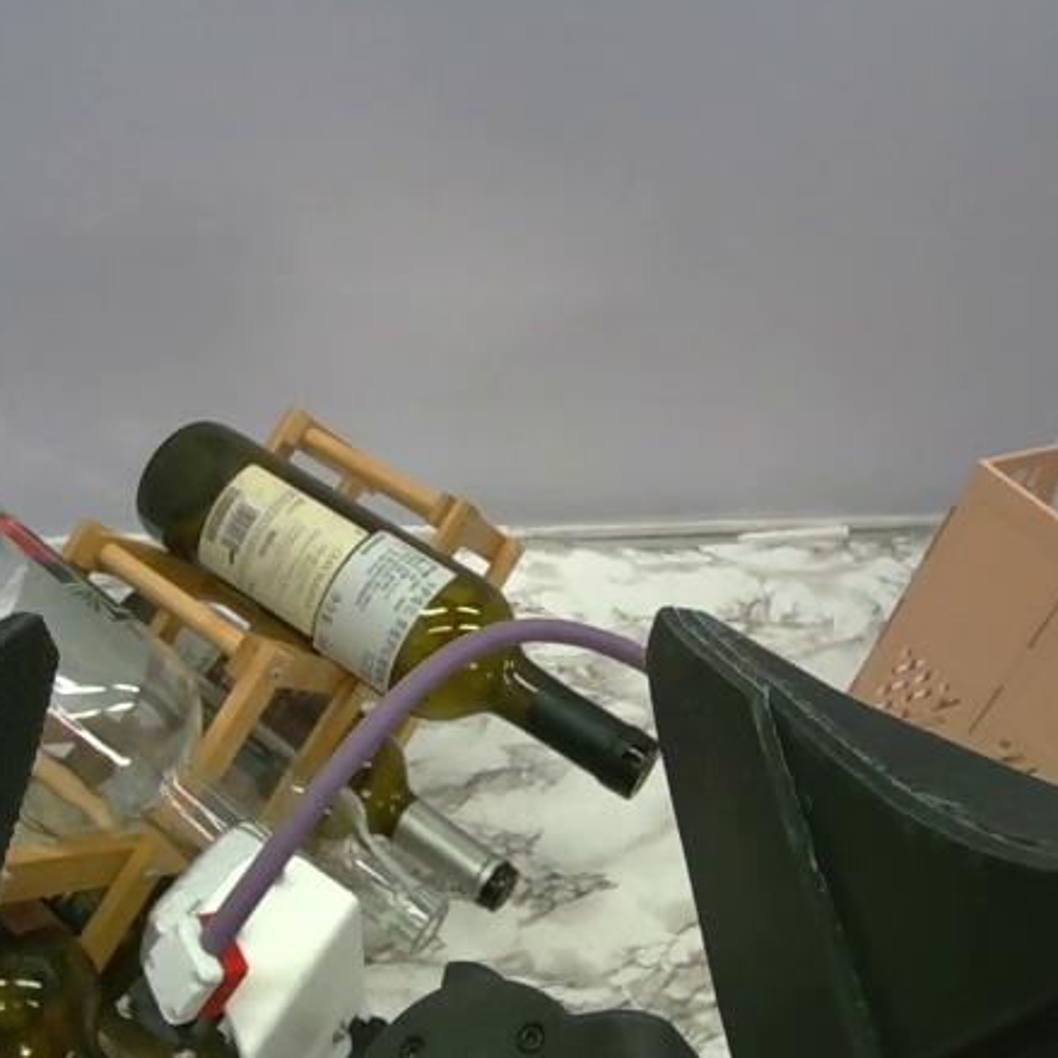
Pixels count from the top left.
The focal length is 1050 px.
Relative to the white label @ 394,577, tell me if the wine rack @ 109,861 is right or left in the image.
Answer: Left
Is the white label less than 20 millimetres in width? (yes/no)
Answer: No
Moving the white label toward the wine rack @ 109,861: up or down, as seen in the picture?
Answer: Down
